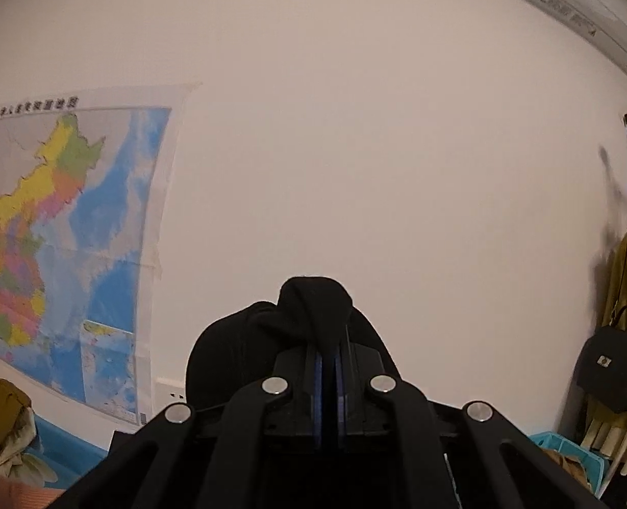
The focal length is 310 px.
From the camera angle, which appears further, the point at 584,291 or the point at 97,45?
the point at 584,291

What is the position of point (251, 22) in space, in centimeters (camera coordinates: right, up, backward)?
(-12.8, 45.4, -48.5)

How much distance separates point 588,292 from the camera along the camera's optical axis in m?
0.53

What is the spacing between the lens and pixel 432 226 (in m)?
0.51

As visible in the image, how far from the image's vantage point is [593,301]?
0.53 metres

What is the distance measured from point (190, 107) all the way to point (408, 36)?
45.1 cm

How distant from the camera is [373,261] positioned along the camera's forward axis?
1.645 feet

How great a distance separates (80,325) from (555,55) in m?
1.31

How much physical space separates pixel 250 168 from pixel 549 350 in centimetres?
71.1

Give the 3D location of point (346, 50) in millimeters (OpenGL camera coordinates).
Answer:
(59, 382, -497)

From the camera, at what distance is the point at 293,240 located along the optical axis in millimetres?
495

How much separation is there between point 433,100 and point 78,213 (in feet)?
2.30

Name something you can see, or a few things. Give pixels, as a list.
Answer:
- colourful wall map (52, 241)
- black garment (271, 331)
- black handbag (616, 368)

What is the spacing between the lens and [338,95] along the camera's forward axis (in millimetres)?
496

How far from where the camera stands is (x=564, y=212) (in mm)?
527

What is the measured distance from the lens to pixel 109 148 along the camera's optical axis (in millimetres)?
472
